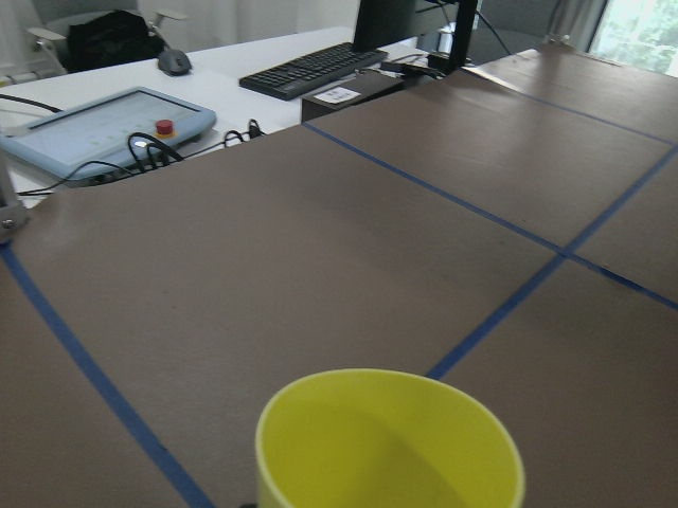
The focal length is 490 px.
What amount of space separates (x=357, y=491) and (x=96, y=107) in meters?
0.896

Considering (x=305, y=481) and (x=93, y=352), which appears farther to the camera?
(x=93, y=352)

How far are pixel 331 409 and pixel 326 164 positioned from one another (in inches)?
18.54

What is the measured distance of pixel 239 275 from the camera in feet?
1.416

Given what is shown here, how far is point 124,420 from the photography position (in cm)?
31.3

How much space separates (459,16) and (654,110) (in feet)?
1.357

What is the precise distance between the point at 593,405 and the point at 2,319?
0.441 meters

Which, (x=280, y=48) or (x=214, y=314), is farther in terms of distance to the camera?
(x=280, y=48)

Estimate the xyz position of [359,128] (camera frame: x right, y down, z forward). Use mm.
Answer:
(29, -181, 699)

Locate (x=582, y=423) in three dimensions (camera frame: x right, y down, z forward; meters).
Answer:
(0.166, 0.115, 0.335)

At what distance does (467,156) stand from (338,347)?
1.262 ft

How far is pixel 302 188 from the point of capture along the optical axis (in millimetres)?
557

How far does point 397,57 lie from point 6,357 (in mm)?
1162

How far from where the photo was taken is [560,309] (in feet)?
1.396

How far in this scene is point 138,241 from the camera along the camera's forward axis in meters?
0.460

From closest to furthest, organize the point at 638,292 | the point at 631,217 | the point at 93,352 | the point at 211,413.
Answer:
the point at 211,413 → the point at 93,352 → the point at 638,292 → the point at 631,217

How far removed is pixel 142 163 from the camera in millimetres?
670

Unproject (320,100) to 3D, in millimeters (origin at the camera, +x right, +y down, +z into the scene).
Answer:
(-33, -275, 865)

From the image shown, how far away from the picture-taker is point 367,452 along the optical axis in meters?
0.169

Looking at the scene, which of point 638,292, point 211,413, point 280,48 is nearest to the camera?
point 211,413

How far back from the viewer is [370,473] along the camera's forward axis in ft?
0.554

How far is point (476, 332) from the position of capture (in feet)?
1.301

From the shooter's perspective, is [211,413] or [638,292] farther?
[638,292]
